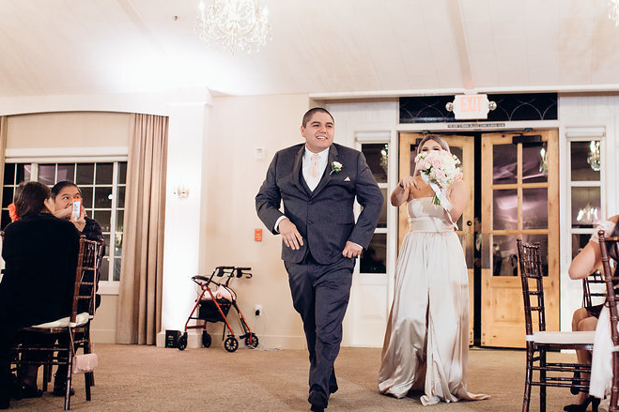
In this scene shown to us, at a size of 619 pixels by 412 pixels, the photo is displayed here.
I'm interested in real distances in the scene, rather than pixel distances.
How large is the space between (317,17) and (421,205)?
3094mm

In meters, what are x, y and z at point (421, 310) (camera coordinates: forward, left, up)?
(4.73, -0.70, -0.65)

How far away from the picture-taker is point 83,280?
4860 mm

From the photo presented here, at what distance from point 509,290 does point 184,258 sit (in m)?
3.62

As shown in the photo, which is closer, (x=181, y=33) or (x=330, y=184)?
(x=330, y=184)

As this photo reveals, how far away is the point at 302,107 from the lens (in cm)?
852

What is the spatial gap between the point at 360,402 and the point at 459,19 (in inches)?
156

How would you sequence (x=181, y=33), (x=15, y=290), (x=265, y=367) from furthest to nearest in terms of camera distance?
1. (x=181, y=33)
2. (x=265, y=367)
3. (x=15, y=290)

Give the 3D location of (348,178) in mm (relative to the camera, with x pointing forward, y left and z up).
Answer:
(4390, -231, 159)

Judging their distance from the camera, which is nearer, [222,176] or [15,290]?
[15,290]

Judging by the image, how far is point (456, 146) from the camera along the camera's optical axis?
8703 millimetres

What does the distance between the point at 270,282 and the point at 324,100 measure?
220 cm

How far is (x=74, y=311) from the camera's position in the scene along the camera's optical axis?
4462mm

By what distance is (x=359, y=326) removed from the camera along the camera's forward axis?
28.4 ft

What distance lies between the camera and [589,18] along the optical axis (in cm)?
681

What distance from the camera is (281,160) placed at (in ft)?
15.0

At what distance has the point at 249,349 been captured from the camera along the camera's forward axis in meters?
8.20

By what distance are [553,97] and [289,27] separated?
3.08 m

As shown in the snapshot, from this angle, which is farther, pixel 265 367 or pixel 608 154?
pixel 608 154

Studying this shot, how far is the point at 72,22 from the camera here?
7808 mm

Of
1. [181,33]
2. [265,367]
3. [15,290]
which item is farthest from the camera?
[181,33]

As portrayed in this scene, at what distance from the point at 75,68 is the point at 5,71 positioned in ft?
2.89

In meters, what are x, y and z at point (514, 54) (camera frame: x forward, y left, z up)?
(7.43, -2.05, 1.51)
